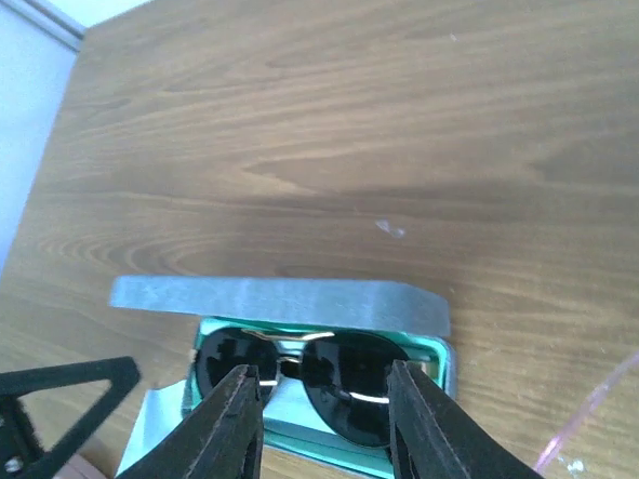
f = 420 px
**At what distance from the camera does the spot at pixel column 40, row 200 appear? Answer in metres.**
0.475

**Estimate how far from the lens the spot at pixel column 29, row 377 is. Answer in metres.**
0.199

**Can you tell how far the spot at pixel column 600, row 350 is from the camera? Answer in metres.**
0.173

**In this picture, how far from the camera is the spot at pixel column 599, row 29? Answer in metres.**
0.210

